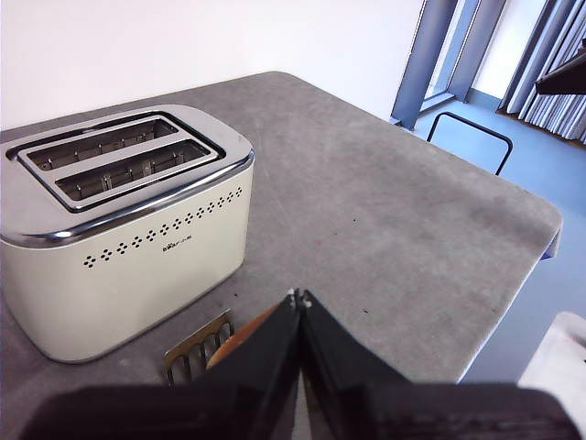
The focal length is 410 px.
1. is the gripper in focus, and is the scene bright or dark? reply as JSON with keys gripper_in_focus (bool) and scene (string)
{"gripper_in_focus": false, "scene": "bright"}
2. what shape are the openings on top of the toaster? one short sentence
They are two long, narrow rectangular slots.
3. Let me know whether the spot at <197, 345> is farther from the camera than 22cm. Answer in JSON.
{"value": true}
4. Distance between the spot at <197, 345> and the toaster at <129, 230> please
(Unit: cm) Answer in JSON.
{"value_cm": 14.6}
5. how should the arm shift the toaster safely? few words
push low on its side, avoid slots
